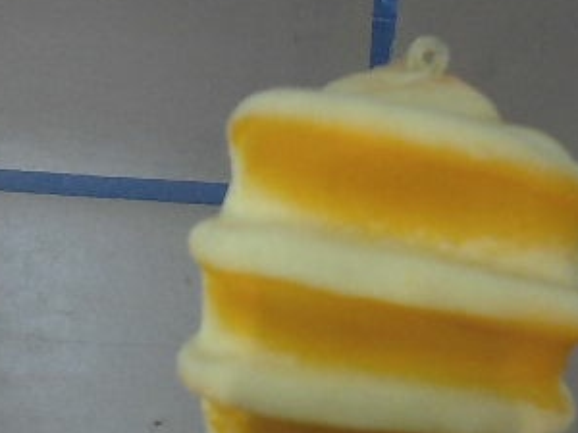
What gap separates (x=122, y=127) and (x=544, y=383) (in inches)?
11.59

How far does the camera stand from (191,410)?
41.1cm

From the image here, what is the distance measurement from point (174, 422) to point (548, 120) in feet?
0.701

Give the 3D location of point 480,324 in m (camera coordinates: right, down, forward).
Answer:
(0.026, 0.015, 0.121)

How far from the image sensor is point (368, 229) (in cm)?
12.3

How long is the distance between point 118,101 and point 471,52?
151 millimetres

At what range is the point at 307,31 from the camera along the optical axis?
0.377 meters

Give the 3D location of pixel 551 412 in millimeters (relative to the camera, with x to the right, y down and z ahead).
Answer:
(37, 28, 127)

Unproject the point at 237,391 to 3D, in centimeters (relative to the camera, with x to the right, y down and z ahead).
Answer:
(-0.7, 2.3, 11.9)

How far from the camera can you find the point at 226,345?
124mm

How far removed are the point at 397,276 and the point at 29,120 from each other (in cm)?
31.1

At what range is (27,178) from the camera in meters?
0.401

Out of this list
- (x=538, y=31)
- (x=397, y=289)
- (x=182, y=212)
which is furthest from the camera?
(x=182, y=212)

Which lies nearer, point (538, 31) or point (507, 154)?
point (507, 154)

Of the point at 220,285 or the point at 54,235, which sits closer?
the point at 220,285

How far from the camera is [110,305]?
1.335ft

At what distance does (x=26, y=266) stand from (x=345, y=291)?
31.7 centimetres

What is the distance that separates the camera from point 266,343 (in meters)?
0.121

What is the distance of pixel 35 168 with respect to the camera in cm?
40.0

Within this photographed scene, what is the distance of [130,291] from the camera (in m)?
0.405

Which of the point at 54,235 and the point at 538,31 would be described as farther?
the point at 54,235

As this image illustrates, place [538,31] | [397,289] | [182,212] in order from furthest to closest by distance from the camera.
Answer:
[182,212] > [538,31] > [397,289]

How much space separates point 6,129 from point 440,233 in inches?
12.36
